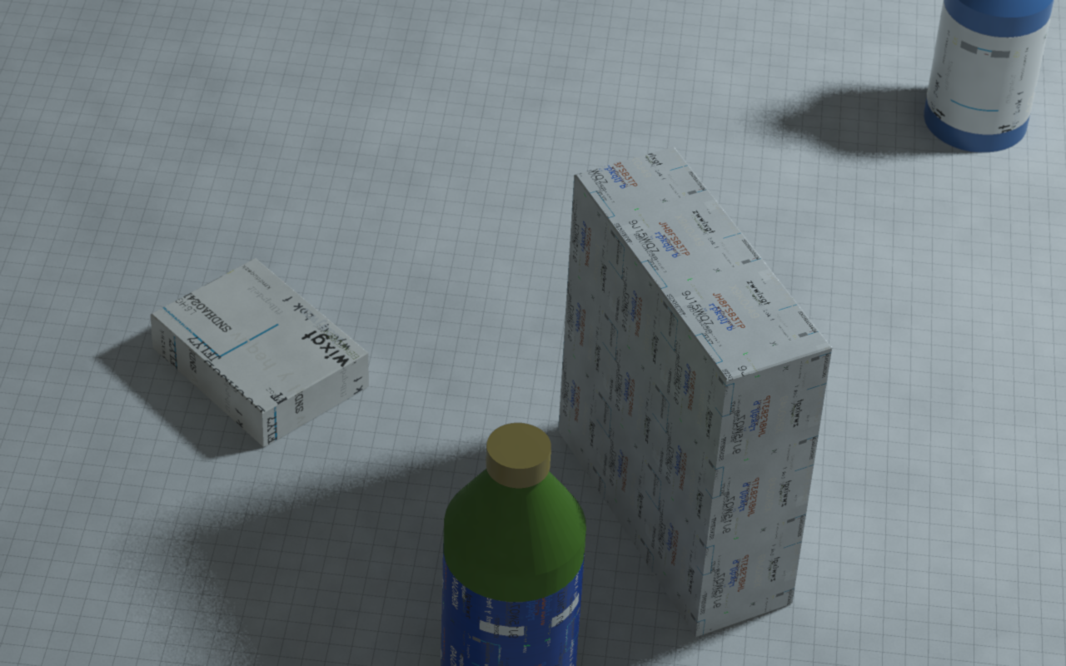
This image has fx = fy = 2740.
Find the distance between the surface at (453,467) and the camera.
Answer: Depth: 1.50 meters.
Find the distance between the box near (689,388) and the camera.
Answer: Depth: 1.34 meters.
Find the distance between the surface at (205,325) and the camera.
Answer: Depth: 1.54 meters.
